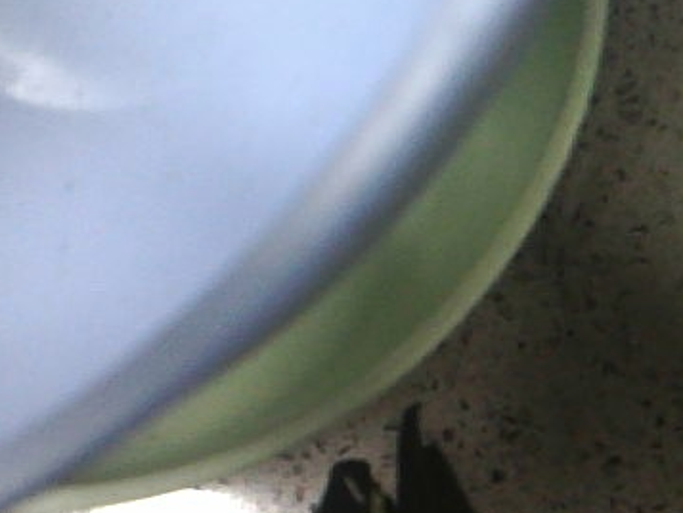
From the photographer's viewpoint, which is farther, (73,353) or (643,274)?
(643,274)

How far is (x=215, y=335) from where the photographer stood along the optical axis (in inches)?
3.08

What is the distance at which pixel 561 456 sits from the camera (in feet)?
0.509

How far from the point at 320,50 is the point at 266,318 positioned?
0.147ft

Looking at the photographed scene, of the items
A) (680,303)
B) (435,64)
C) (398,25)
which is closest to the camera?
(435,64)

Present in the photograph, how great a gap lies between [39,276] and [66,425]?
0.039 metres

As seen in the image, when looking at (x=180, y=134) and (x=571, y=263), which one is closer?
(x=180, y=134)

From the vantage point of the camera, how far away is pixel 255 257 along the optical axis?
76mm

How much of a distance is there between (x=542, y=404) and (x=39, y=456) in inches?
3.69

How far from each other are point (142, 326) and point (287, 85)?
33 mm

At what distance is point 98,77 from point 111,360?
50 mm

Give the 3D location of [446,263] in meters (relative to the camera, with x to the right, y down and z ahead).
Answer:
(0.013, 0.001, 0.120)

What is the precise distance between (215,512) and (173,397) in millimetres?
85

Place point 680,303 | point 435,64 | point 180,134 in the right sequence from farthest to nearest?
point 680,303
point 180,134
point 435,64

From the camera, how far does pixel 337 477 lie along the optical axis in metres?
0.108

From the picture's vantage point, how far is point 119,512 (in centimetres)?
16.2

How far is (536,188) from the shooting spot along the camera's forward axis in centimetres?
10.9

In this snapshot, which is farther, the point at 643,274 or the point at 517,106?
the point at 643,274

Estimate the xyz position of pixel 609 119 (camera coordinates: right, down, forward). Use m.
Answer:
(0.048, -0.025, 0.169)

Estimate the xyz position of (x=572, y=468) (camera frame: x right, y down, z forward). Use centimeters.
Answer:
(3.8, 3.5, 15.4)

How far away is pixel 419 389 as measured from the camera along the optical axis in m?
0.161

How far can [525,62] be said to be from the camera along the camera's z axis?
12.8 centimetres

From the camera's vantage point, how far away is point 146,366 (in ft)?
0.267
